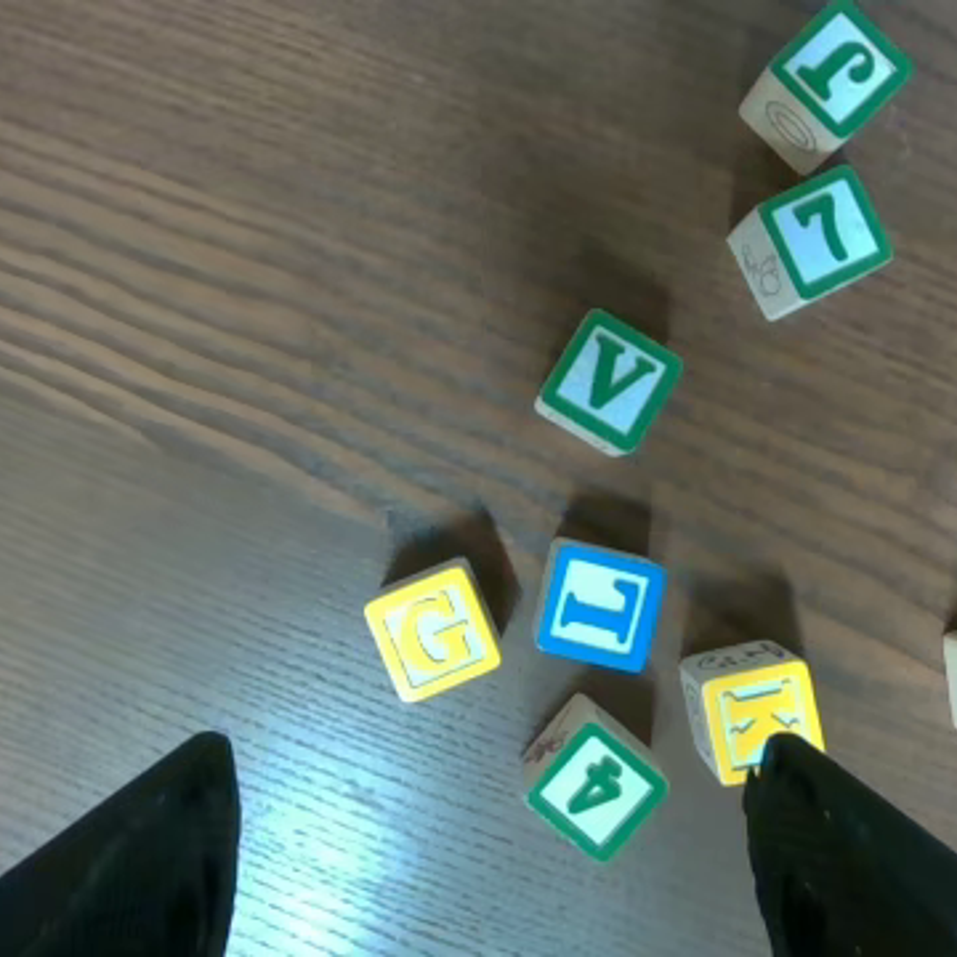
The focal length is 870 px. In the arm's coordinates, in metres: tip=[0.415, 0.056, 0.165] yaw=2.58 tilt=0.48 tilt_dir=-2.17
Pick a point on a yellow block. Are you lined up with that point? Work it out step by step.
Yellow block: pixel (431, 626)
Spot straight below the gripper: (474, 617)
Gap right in the picture ~ -0.011 m
Gap up in the picture ~ -0.002 m
Picture right, in the arm's axes = (cos(yaw), sin(yaw)) = (cos(2.58), sin(2.58)) = (-0.846, 0.533)
Picture up, in the arm's axes = (-sin(yaw), cos(yaw)) = (-0.533, -0.846)
Move = gap right * picture right + gap up * picture up = -0.011 * (-0.846, 0.533) + (-0.002) * (-0.533, -0.846) = (0.010, -0.004) m
New position = tip + move = (0.415, 0.056) + (0.010, -0.004) = (0.425, 0.052) m
Distance to move = sqrt(0.010**2 + (-0.004)**2) = 0.011 m
Lined up (within 0.02 m)? 0.011 < 0.02, so yes
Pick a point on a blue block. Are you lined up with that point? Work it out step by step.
Blue block: pixel (602, 596)
Spot straight below the gripper: (474, 617)
Gap right in the picture ~ 0.035 m
Gap up in the picture ~ 0.006 m
Picture right, in the arm's axes = (cos(yaw), sin(yaw)) = (cos(2.58), sin(2.58)) = (-0.846, 0.533)
Picture up, in the arm's axes = (-sin(yaw), cos(yaw)) = (-0.533, -0.846)
Move = gap right * picture right + gap up * picture up = 0.035 * (-0.846, 0.533) + 0.006 * (-0.533, -0.846) = (-0.033, 0.014) m
New position = tip + move = (0.415, 0.056) + (-0.033, 0.014) = (0.382, 0.070) m
Distance to move = sqrt((-0.033)**2 + 0.014**2) = 0.036 m
Lined up (within 0.02 m)? 0.036 >= 0.02, so no
